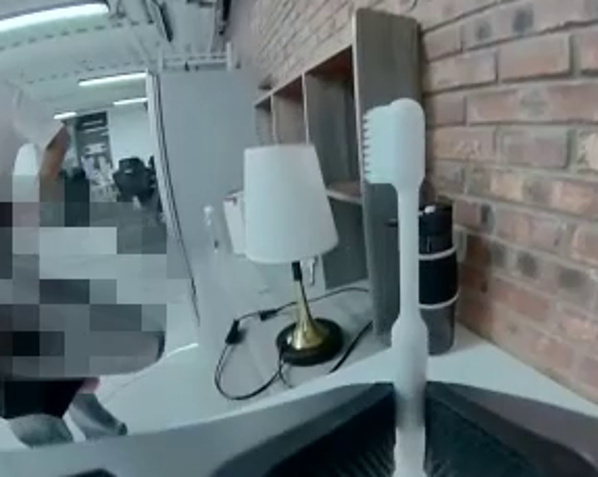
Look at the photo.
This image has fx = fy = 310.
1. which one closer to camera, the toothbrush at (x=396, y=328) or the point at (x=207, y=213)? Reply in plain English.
The nearer one is the toothbrush at (x=396, y=328).
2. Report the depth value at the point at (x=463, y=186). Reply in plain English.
The depth is 18.3 inches.
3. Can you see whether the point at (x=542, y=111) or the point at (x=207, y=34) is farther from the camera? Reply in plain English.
Probably the point at (x=207, y=34).
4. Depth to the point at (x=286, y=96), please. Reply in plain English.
It's roughly 37.4 inches from the lens.
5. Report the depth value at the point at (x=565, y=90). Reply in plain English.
Around 10.2 inches.
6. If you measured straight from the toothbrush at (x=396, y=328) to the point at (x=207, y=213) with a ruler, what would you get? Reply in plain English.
It's about 45.1 inches.
